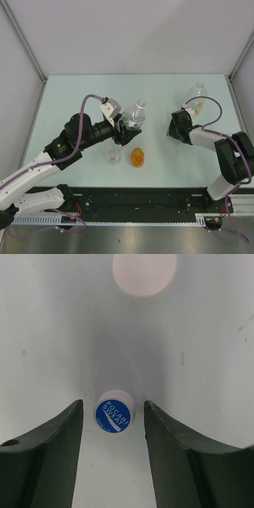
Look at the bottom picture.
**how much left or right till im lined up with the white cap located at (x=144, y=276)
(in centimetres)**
2.0 centimetres right

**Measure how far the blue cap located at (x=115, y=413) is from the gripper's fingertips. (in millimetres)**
around 8 millimetres

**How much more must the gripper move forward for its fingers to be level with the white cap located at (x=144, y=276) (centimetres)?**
around 5.3 centimetres

